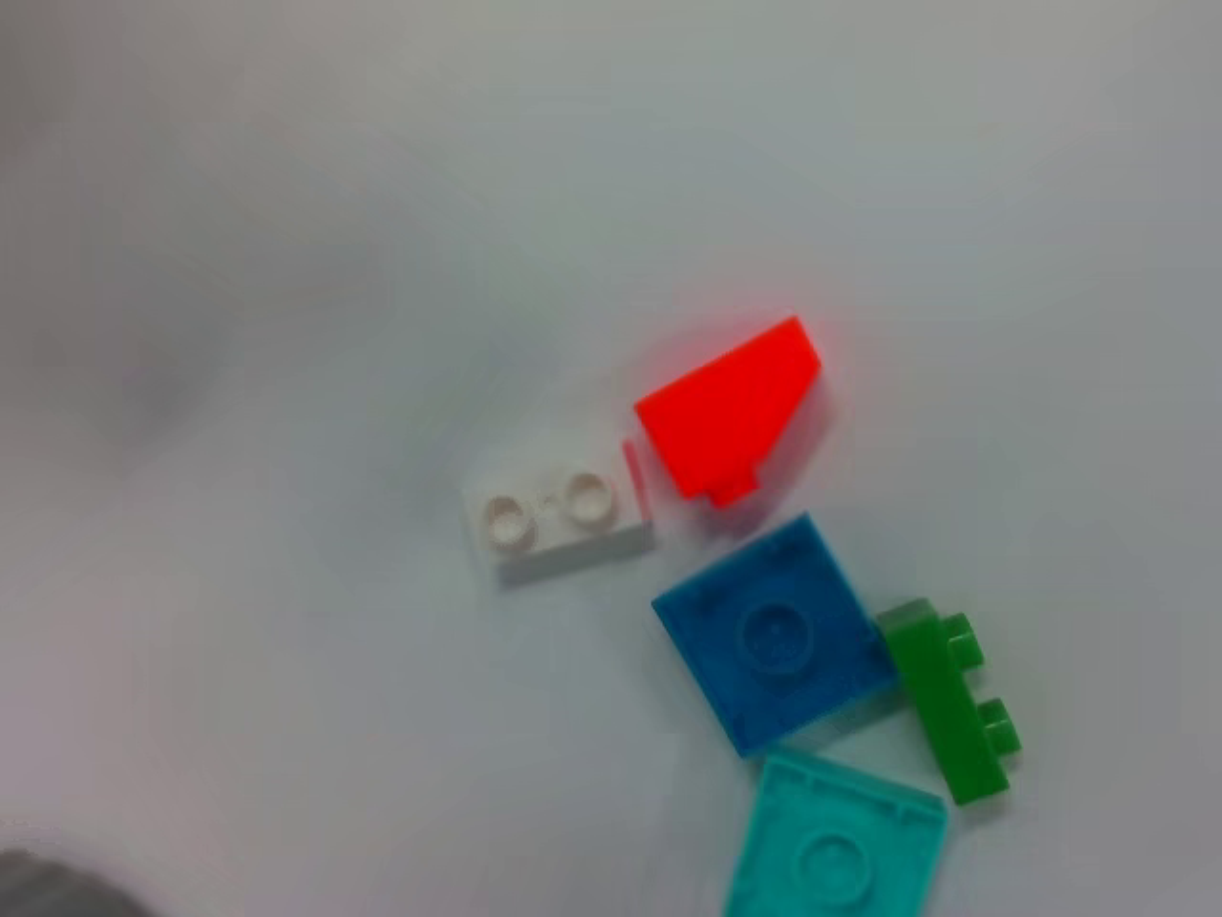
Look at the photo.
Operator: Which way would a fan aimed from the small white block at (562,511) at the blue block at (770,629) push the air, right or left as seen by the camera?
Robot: Right.
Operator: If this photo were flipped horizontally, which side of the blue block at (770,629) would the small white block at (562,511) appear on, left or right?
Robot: Right.
